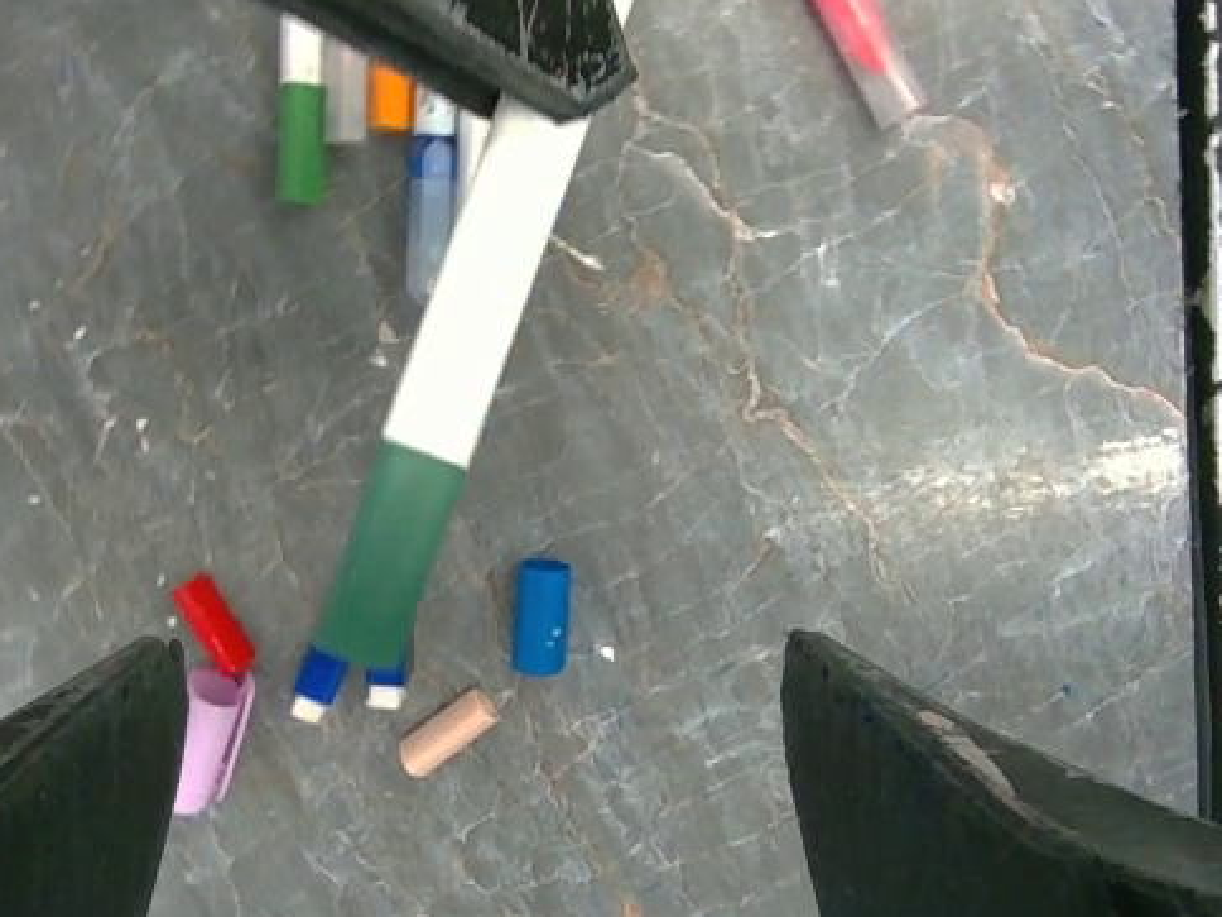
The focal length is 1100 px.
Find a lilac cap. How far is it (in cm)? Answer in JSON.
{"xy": [220, 698], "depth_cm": 32.0}
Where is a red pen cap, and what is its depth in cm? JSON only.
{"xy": [198, 597], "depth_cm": 32.5}
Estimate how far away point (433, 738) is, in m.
0.322
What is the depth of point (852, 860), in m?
0.120
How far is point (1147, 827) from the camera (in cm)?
8.4
